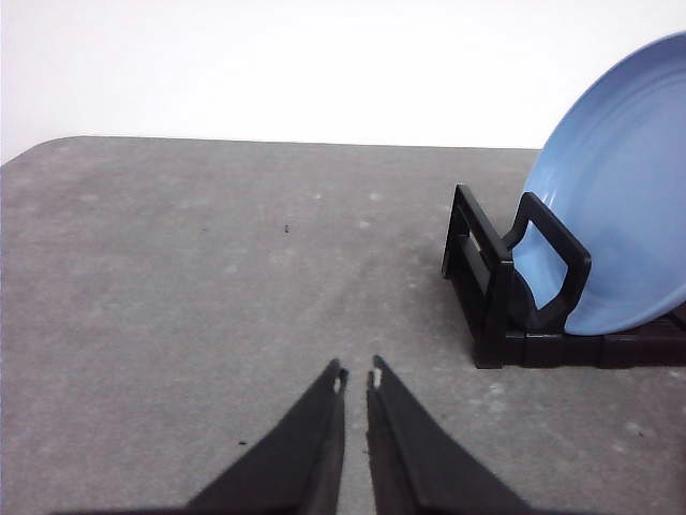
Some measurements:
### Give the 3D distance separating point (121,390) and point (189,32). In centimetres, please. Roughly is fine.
53 cm

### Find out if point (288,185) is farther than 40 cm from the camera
yes

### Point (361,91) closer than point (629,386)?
no

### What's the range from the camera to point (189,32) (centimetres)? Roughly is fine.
65 cm

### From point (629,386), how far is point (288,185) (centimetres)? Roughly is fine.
40 cm

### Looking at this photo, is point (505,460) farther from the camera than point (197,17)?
no

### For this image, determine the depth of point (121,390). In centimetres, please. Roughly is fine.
28 cm

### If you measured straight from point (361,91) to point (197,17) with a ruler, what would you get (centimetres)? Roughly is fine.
23 cm

